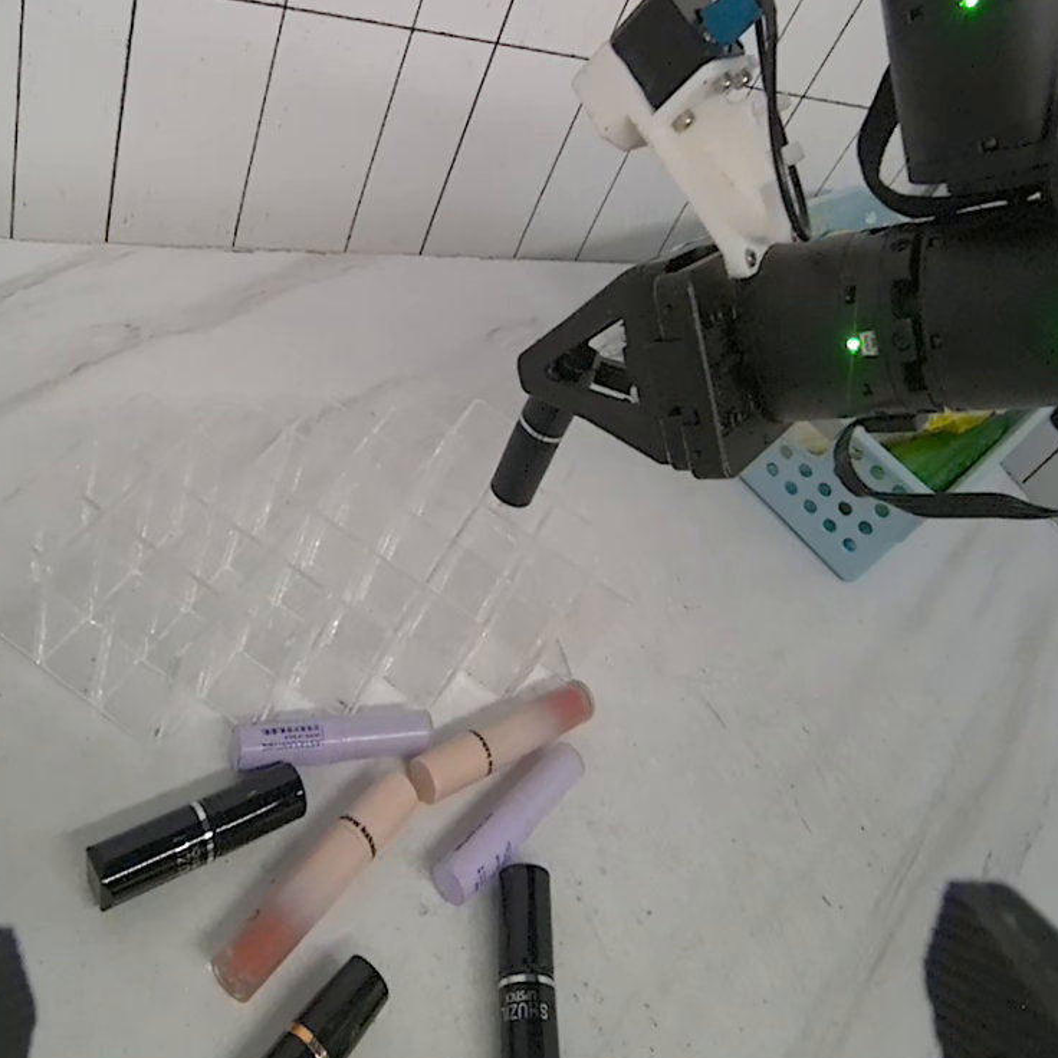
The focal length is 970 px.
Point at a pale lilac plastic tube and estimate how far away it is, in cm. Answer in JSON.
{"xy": [493, 841], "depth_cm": 37.6}
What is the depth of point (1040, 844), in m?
0.489
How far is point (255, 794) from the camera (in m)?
0.348
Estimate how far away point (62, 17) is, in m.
0.473
